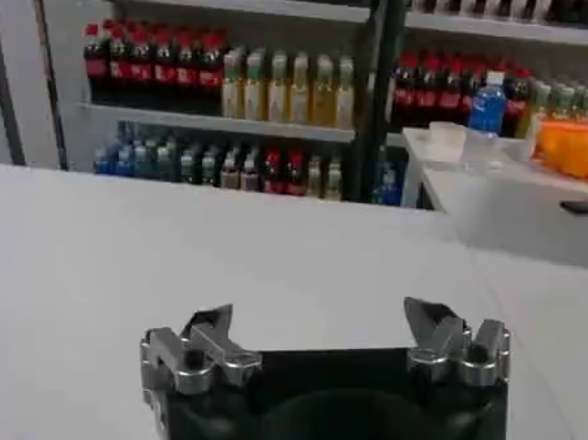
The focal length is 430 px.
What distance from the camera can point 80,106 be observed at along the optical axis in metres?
1.43

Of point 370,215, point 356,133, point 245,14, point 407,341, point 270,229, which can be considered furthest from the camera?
point 245,14

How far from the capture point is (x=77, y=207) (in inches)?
24.65

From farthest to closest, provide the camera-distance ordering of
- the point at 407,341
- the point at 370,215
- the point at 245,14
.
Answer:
the point at 245,14 > the point at 370,215 > the point at 407,341

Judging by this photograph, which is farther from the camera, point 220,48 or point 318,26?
point 318,26

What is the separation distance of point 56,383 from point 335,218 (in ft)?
1.38

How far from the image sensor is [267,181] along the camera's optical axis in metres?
1.44

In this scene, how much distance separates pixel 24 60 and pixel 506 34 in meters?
1.95

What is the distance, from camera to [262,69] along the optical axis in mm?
1349

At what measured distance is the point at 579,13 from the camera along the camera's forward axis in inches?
48.85

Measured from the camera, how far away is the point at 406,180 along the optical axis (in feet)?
4.11

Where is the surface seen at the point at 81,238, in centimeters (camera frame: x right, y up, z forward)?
(-26.5, -2.4, 54.8)

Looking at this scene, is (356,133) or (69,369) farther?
(356,133)

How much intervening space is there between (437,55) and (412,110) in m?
0.19

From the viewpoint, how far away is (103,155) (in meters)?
1.48

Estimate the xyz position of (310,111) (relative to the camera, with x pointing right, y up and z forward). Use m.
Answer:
(0.055, 0.345, 1.374)

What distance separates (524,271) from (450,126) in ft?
2.08

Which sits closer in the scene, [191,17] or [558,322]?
[558,322]

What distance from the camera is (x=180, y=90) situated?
1.39 m

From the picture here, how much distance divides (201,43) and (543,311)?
1225 millimetres

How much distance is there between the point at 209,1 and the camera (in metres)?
1.26

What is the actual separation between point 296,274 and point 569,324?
30.6cm

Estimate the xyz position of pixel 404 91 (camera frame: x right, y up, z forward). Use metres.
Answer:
(0.343, 0.396, 1.321)
